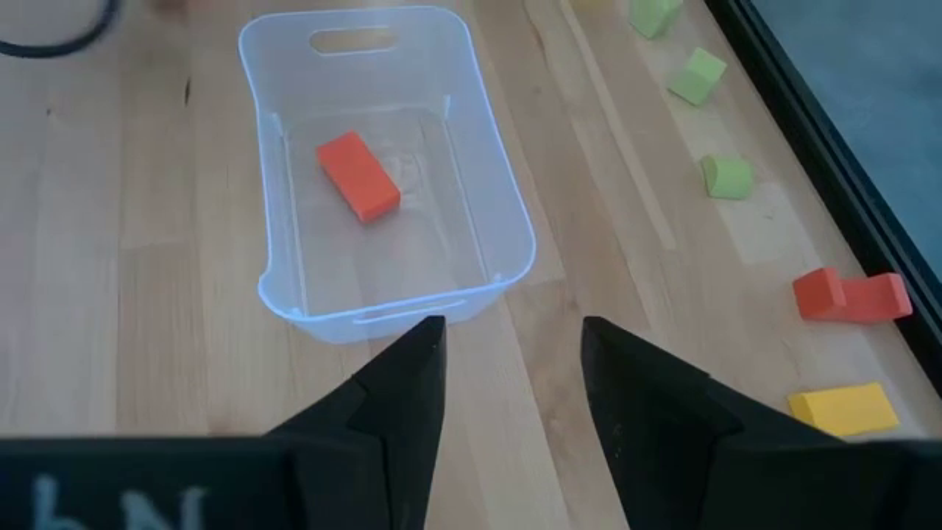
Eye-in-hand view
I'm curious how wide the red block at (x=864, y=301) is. Approximately 0.031 m
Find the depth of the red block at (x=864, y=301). Approximately 0.340 m
